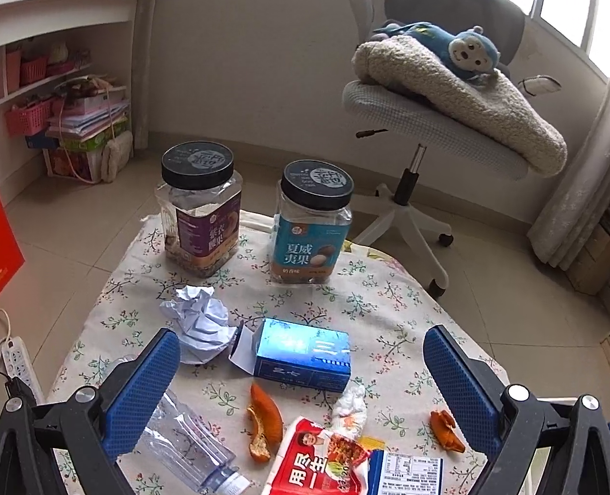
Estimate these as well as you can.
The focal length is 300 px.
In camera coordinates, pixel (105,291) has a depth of 28.7 centimetres.
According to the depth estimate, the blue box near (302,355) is 27.5 centimetres from the camera.
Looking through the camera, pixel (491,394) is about 6.6 centimetres away.
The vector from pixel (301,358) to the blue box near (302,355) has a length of 0.3 centimetres.
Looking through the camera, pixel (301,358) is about 27.3 centimetres away.
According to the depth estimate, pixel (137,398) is 7.4 centimetres from the camera.
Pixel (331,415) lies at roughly 26.6 centimetres from the camera.
